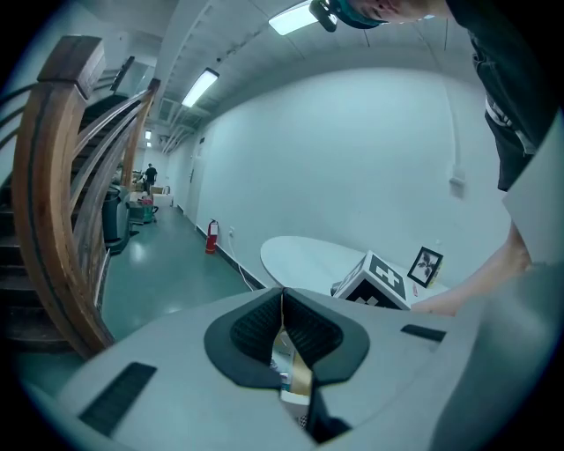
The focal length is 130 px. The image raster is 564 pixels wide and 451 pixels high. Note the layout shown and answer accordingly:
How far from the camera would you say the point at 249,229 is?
53.98 inches

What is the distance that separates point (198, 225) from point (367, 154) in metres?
2.698

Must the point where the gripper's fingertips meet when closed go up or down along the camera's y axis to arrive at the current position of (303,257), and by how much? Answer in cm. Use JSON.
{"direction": "down", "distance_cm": 7.6}

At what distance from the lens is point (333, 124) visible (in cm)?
82.9

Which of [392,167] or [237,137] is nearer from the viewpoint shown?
[392,167]

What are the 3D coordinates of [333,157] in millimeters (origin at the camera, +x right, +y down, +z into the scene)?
(371, -457, 846)

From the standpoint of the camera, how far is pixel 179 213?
3.143 m

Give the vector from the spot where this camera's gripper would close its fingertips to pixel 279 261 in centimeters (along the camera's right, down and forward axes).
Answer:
(-1.0, 6.8, 29.5)

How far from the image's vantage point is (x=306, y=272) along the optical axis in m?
0.373

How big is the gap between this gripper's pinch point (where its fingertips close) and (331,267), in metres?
0.389

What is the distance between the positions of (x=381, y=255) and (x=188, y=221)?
3469mm

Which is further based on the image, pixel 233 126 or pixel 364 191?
pixel 233 126

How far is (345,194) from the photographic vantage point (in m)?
0.807

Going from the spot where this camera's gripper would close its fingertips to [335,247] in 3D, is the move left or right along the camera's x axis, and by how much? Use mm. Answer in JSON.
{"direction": "right", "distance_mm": 294}

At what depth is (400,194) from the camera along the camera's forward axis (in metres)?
0.603

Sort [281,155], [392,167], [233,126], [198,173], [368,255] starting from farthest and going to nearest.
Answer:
[198,173], [233,126], [281,155], [392,167], [368,255]

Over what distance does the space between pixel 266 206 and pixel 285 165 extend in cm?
40.7

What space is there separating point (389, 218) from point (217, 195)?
6.574 feet

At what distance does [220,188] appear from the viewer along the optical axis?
5.857 feet

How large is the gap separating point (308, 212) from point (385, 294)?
885 millimetres

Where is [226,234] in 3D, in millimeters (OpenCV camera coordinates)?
(-695, 163, 1659)

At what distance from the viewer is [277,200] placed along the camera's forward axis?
3.781ft

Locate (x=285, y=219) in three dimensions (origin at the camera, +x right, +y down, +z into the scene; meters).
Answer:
(0.037, -0.021, 1.099)

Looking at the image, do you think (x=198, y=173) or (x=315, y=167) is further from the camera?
(x=198, y=173)

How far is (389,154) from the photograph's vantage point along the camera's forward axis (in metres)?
0.623

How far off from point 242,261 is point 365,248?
1224mm

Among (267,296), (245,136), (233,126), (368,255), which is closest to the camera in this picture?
(267,296)
